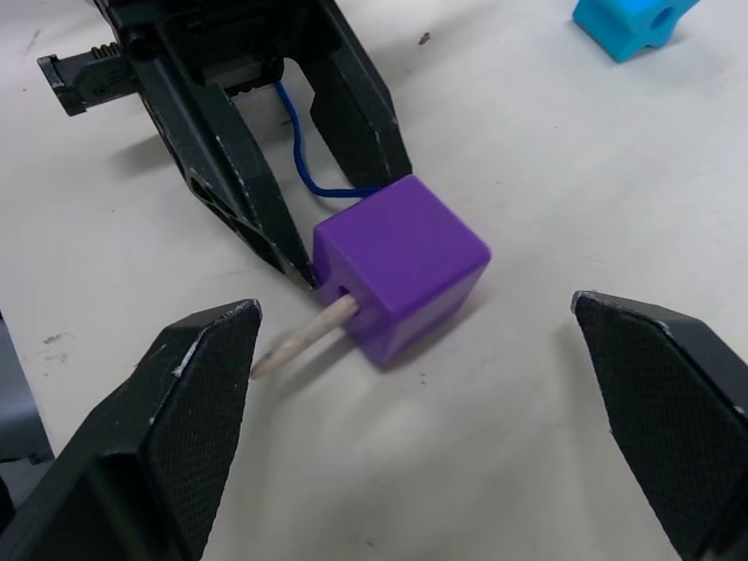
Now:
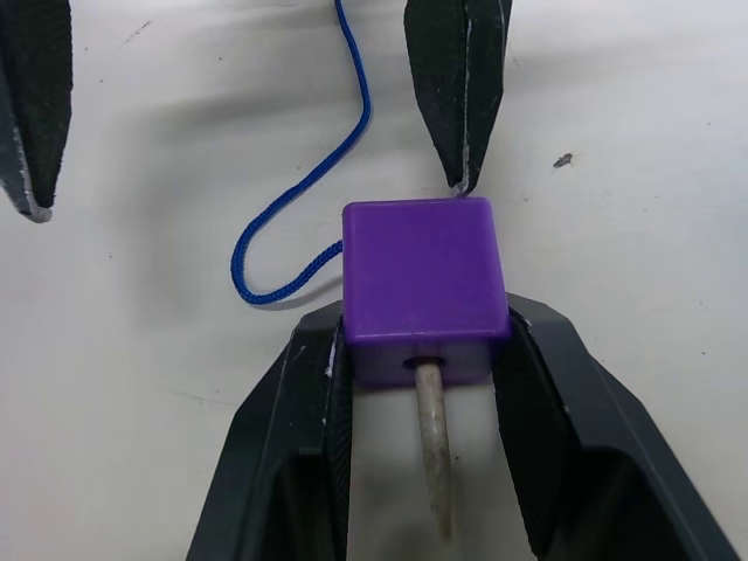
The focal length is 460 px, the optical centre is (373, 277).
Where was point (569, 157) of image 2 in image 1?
[428, 35]
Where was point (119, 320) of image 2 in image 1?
[151, 251]
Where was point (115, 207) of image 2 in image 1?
[98, 179]
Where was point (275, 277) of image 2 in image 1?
hidden
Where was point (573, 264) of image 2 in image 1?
[456, 102]
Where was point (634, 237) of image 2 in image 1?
[488, 73]
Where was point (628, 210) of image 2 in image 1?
[478, 57]
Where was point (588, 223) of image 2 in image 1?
[456, 73]
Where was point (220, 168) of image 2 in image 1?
hidden
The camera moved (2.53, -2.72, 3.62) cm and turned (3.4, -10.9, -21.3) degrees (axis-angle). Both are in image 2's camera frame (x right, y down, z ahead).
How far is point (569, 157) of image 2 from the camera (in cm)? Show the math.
In image 1: (428, 35)
Lens distortion: small
Without the rotation = (428, 35) rotated by (-3.4, 10.9, 21.3) degrees = (599, 109)
Parallax in y = 109 - 157 = -48 px
Pixels from centre = 109 - 277 = -168 px
Depth = (focal length * move down - pixels from centre * move ahead) / parallax = (460 * (-2.72) - (-168) * 3.62) / (-48) = (-1251.2 - (-608.16)) / (-48) = -643.04 / (-48) = 13.4 cm
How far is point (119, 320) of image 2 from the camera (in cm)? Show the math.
In image 1: (151, 251)
Lens distortion: small
Without the rotation = (151, 251) rotated by (-3.4, 10.9, 21.3) degrees = (268, 221)
Parallax in x = 268 - 119 = 149 px
Pixels from centre = 268 - 373 = -105 px
Depth = (focal length * move right - pixels from centre * move ahead) / parallax = (460 * 2.53 - (-105) * 3.62) / 149 = (1163.8 - (-380.1)) / 149 = 1543.9 / 149 = 10.4 cm
